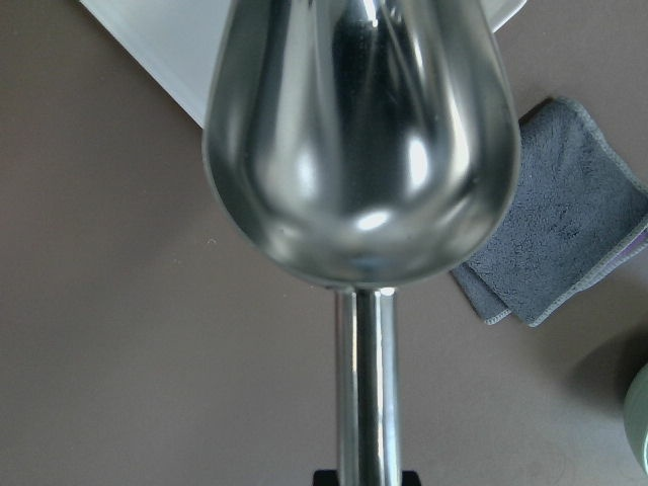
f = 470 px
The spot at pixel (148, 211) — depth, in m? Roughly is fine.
0.31
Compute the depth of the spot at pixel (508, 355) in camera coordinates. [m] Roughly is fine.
0.37
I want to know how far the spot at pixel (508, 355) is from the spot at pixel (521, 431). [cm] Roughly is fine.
8
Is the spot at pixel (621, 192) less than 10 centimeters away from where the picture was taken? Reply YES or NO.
NO
